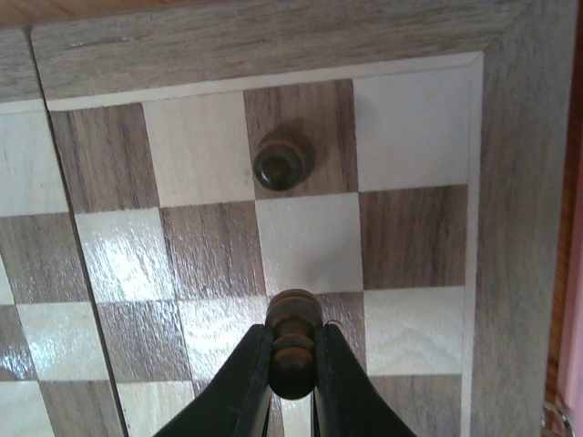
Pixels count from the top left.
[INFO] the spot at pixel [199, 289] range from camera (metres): 0.113
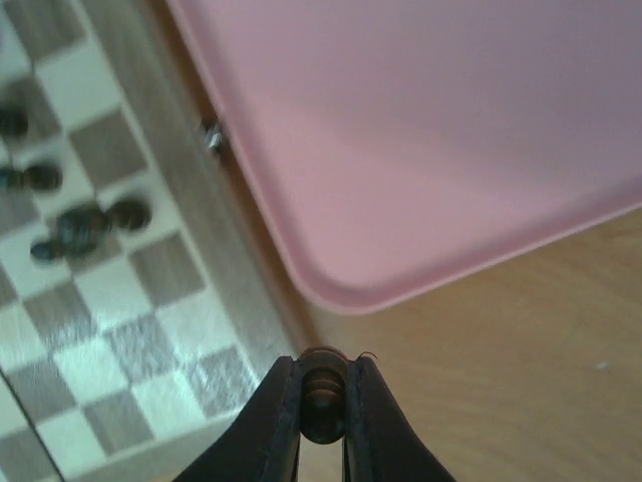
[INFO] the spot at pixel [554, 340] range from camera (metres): 0.206
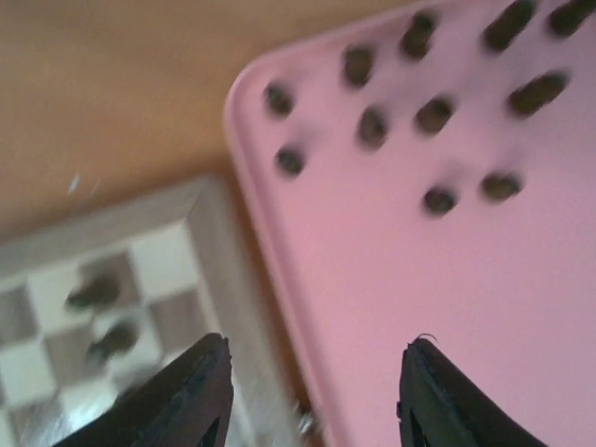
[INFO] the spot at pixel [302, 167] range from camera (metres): 0.234
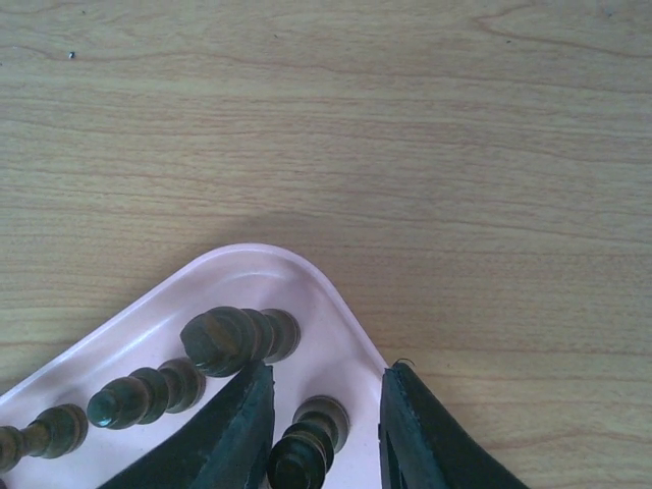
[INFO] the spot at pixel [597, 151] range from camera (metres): 0.132
